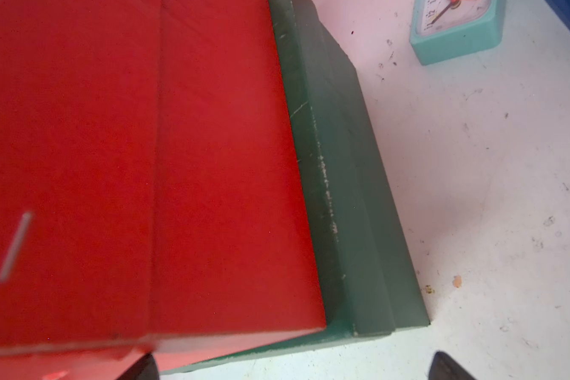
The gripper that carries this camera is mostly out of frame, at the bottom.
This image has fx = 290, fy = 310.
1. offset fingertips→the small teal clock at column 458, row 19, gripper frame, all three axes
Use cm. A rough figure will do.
Right by 12 centimeters, up by 11 centimeters, forward by 20 centimeters
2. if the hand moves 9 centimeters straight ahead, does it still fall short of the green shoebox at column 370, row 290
No
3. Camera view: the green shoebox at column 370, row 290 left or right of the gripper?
Right
